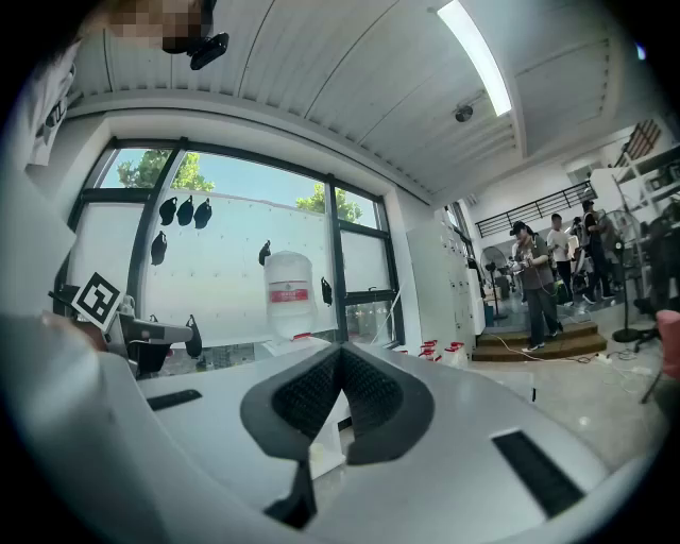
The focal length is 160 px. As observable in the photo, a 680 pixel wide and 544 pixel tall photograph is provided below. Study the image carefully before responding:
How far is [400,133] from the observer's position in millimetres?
1575

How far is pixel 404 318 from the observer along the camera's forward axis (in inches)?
77.93

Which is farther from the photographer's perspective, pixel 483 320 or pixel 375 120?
pixel 483 320

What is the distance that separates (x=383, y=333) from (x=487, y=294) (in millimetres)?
3456

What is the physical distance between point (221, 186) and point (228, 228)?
18.70 inches

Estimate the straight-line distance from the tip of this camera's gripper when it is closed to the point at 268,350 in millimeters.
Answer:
774

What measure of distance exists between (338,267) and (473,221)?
5828 millimetres

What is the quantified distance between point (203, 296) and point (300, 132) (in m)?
1.791

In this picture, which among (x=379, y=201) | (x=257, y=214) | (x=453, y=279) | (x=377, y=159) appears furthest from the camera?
(x=379, y=201)

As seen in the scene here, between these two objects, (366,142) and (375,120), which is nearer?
(375,120)

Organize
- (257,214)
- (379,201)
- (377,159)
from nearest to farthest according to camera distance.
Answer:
1. (257,214)
2. (377,159)
3. (379,201)

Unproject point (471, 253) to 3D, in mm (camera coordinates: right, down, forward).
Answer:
(4590, -485, 4799)

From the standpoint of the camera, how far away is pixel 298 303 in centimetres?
77.3

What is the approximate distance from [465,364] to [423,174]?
8.962 ft

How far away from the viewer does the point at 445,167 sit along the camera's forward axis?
2.081 m

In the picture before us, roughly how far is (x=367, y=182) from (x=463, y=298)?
200.9cm

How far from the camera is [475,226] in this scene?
462.2cm

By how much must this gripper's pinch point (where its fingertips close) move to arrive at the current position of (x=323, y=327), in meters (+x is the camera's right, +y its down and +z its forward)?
(-0.170, 0.531, 1.377)

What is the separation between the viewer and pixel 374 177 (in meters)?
2.002

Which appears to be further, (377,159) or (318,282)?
(377,159)

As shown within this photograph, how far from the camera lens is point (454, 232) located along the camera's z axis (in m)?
2.017

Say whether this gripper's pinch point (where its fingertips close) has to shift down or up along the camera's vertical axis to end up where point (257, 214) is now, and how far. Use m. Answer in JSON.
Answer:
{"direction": "up", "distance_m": 0.553}

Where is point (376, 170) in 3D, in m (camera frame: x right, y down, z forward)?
(0.481, -1.338, 2.006)

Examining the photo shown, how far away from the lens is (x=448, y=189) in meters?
2.533

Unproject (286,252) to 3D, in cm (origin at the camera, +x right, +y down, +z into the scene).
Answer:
(-29.4, -7.8, 82.4)

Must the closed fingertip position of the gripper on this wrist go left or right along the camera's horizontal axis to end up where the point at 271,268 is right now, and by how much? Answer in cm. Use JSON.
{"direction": "left", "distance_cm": 35.8}

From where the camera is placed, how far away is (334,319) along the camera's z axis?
156.0 cm
